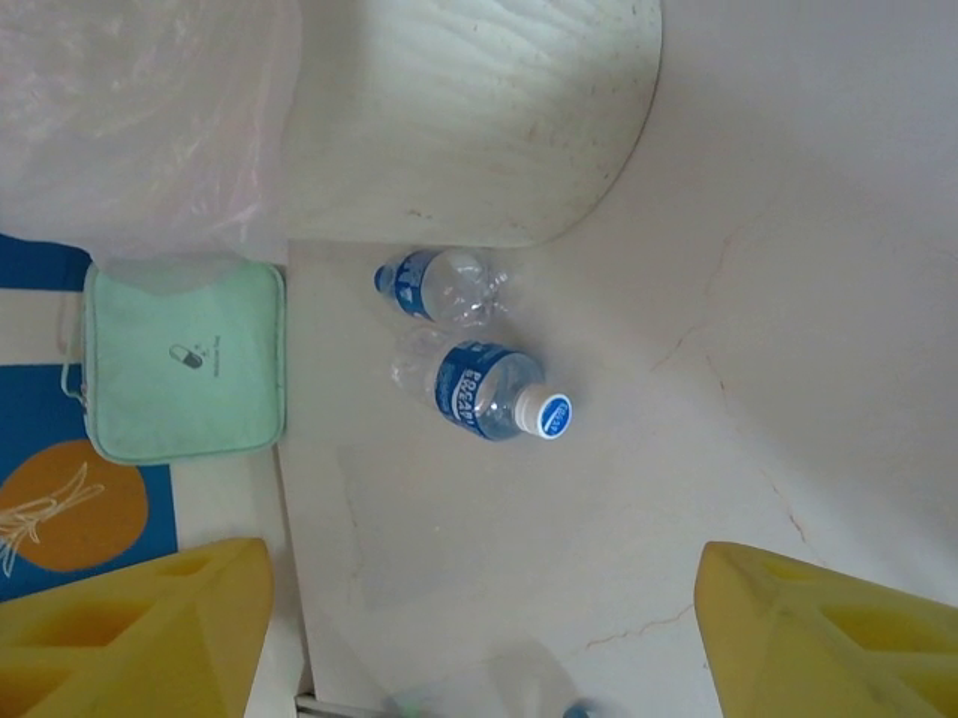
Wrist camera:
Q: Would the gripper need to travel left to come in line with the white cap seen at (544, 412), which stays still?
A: No
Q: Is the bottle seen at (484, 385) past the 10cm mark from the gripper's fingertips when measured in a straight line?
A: Yes
